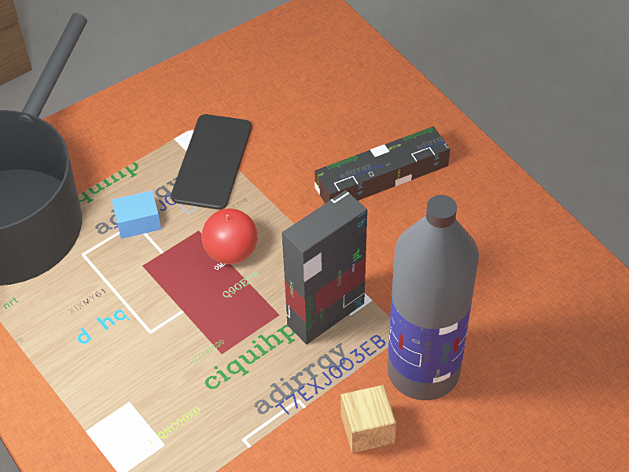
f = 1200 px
In the comparison between the box near (384, 166) and the block near (368, 418), the closer to the camera is the block.
As the crow flies, the bottle near (431, 302) to the block near (368, 418) is 17 centimeters.
The longest visible dimension of the box near (384, 166) is 19 centimeters.
